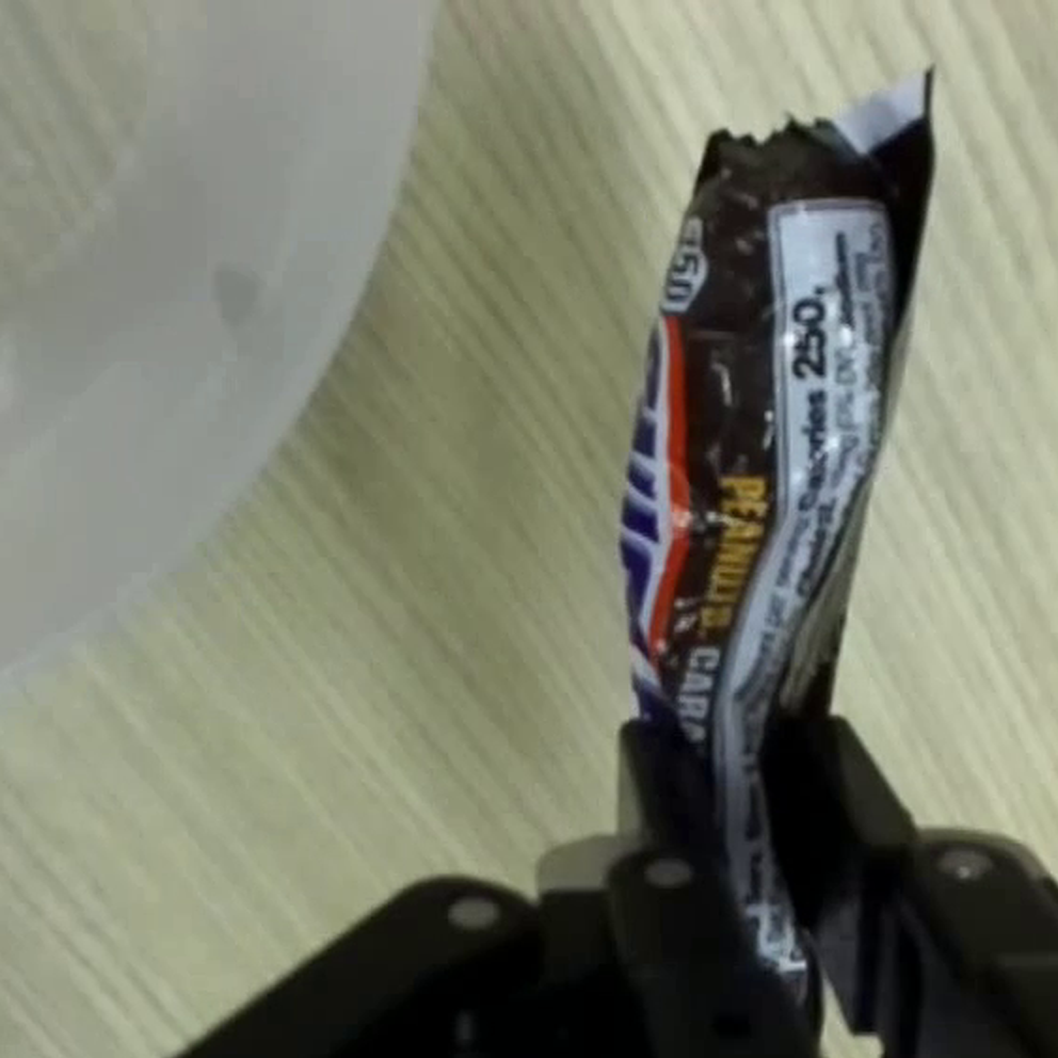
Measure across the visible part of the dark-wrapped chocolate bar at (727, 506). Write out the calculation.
True size ≈ 2.5 cm
Opposite edges: (626, 490), (858, 527)
Size in pixels = √((858 - 626)² + (527 - 490)²) = 235 px
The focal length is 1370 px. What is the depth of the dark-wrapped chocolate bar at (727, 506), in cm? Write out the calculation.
Depth = focal length · true size / size in pixels = 1370 · 2.5 / 235 = 14.6 cm
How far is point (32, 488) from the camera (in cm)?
23.9
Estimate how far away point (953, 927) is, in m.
0.115
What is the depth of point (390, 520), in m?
0.251
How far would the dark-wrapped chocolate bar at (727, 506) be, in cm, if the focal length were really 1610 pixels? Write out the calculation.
Depth = focal length · true size / size in pixels = 1610 · 2.5 / 235 = 17.1 cm
